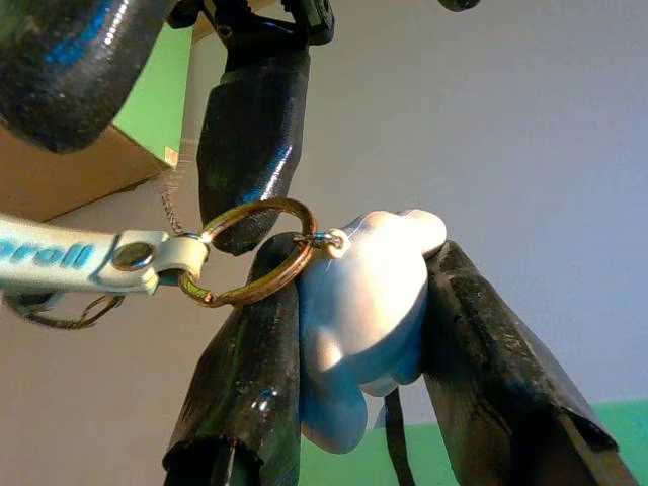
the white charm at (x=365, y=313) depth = 72 millimeters
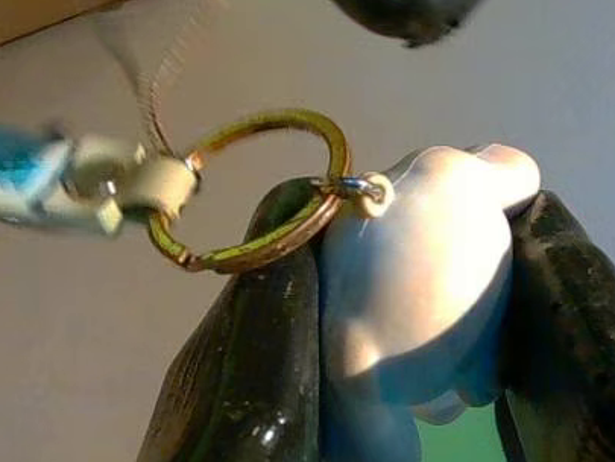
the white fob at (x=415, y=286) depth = 72 millimeters
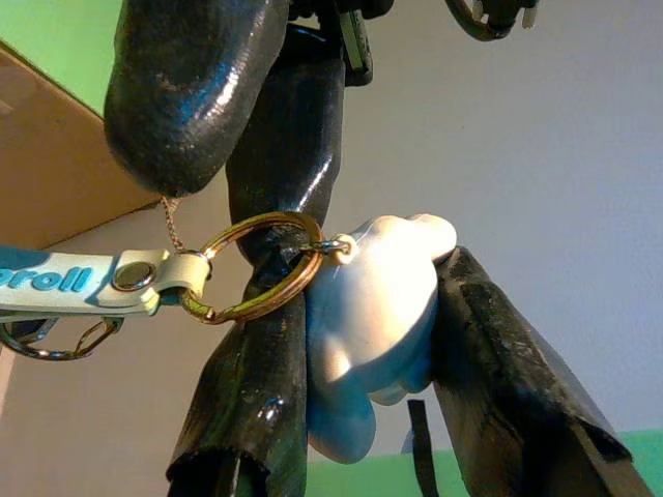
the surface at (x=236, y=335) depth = 68 millimeters
